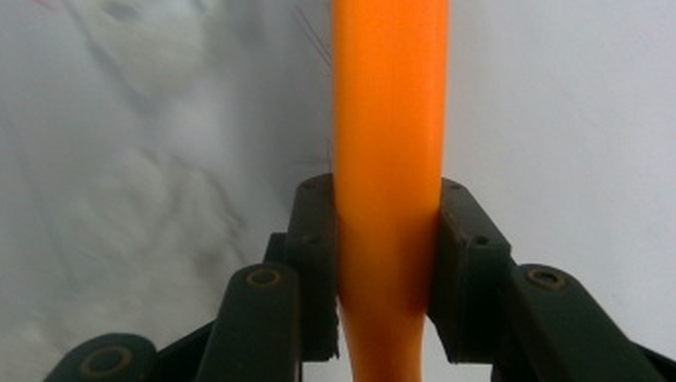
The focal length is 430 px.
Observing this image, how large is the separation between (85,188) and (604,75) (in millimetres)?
207

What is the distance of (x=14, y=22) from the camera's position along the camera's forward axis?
0.424 feet

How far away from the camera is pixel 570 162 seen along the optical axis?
0.593 ft

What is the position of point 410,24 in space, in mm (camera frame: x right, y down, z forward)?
(13, -30, 77)

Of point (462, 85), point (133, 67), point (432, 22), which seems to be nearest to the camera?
point (432, 22)

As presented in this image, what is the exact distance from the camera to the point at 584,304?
0.065 meters

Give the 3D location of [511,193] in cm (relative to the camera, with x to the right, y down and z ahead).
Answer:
(7.1, 0.1, 17.4)

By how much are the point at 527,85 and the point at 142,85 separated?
0.477ft

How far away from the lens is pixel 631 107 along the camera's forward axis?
0.615 ft

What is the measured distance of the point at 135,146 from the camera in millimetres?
139

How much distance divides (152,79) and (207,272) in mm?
66

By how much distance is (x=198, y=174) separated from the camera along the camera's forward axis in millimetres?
143

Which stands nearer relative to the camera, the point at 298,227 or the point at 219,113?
the point at 298,227

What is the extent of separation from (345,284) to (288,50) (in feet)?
0.301

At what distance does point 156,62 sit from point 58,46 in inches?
1.14

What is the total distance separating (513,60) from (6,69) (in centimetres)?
17.7

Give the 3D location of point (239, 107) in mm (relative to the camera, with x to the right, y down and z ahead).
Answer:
(-34, -29, 146)

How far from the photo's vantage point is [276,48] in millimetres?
148

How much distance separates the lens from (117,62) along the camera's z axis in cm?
13.7

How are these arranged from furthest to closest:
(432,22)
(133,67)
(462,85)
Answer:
(462,85), (133,67), (432,22)

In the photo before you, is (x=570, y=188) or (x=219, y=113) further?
(x=570, y=188)

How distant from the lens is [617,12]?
0.183 metres

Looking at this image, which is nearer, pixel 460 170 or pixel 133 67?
pixel 133 67
